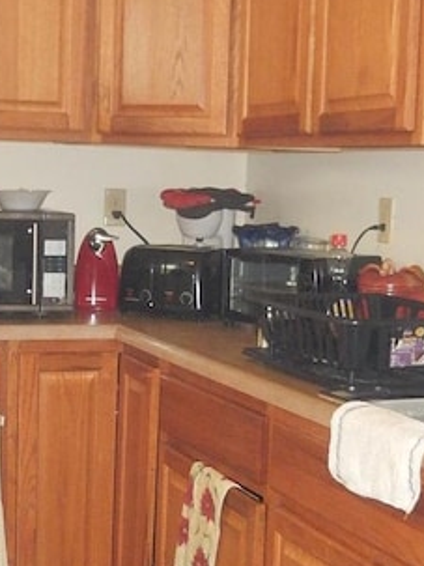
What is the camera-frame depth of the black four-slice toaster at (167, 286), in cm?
342.4
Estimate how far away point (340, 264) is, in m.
3.04
